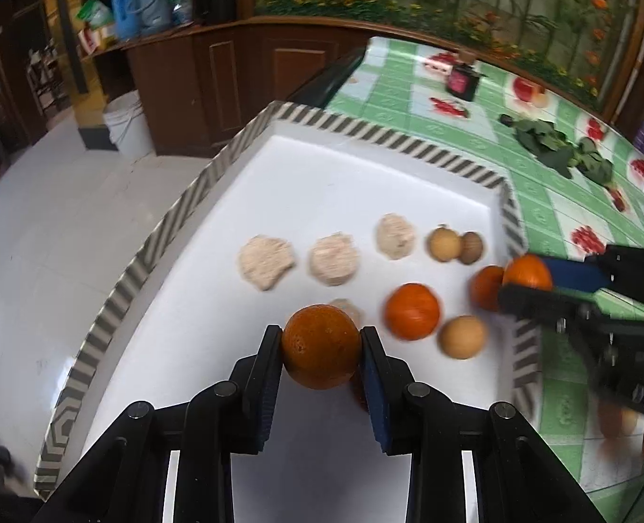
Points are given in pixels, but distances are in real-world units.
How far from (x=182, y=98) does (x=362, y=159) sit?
4.432 feet

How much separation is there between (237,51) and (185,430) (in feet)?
4.768

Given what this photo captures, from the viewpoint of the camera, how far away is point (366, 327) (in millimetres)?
118

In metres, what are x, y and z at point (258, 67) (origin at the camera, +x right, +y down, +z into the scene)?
(-0.294, -0.914, 1.138)

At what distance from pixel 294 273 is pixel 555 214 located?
0.306m

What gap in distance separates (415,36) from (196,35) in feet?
2.989

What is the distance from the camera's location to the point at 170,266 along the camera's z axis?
6.54 inches

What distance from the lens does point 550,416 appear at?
0.136 m

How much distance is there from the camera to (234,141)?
7.62 inches

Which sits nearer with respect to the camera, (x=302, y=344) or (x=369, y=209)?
(x=302, y=344)

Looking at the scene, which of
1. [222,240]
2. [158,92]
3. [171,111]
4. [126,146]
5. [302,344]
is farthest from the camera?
[126,146]

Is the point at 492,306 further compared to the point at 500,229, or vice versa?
the point at 500,229

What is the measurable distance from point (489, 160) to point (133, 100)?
1806 millimetres

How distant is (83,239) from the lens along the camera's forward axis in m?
1.084

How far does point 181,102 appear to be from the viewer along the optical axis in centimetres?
116.8

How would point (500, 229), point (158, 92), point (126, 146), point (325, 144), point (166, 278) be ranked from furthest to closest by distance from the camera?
point (126, 146) → point (158, 92) → point (325, 144) → point (500, 229) → point (166, 278)

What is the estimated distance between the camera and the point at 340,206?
0.217 metres

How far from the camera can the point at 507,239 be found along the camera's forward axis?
7.79 inches

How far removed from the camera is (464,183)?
236mm

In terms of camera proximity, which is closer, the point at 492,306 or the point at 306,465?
the point at 306,465

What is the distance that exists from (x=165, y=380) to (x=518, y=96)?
0.711 metres

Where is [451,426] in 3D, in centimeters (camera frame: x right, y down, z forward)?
(3.4, 4.2, 6.1)

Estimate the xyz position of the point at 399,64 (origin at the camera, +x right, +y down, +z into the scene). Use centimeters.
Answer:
(15.7, -39.7, 47.8)
